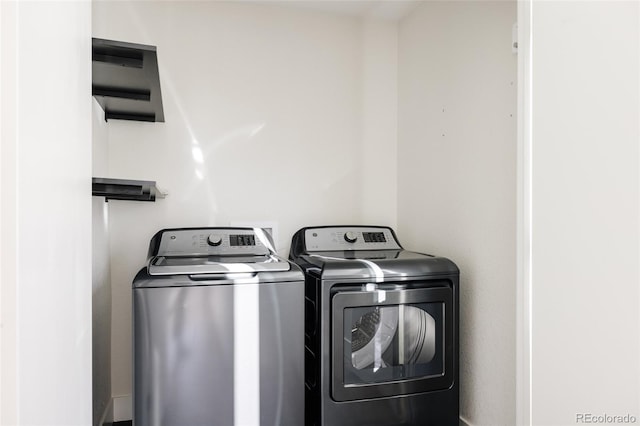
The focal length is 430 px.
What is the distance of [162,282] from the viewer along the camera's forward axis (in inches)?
57.2

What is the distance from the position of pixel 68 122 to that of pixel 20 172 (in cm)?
29

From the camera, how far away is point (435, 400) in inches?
69.3

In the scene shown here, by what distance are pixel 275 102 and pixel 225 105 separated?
0.27 meters

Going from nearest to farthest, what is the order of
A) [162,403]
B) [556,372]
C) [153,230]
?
[556,372], [162,403], [153,230]

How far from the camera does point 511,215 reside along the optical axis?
162 cm

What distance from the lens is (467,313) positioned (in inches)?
74.0

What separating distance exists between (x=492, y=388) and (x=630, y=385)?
2.64 ft

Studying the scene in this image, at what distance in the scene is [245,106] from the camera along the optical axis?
227cm

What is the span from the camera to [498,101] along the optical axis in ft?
5.52

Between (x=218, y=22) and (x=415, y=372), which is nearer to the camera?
(x=415, y=372)

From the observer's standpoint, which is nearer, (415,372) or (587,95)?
(587,95)

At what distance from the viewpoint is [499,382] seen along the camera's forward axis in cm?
168

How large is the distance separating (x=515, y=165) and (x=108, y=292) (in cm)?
189

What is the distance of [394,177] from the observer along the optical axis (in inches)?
99.4

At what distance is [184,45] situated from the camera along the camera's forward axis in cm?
219

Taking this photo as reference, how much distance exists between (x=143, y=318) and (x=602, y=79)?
1.49m

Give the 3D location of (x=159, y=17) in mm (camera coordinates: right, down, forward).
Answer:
(-804, -980, 2148)

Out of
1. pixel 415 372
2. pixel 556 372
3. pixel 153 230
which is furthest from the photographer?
pixel 153 230

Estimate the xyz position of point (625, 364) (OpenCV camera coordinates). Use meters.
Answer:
(0.70, 0.35, 0.98)

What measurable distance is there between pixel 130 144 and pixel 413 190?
1.48 meters

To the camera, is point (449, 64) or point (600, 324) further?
point (449, 64)

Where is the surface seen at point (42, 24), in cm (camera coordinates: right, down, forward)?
(-40, -27, 62)
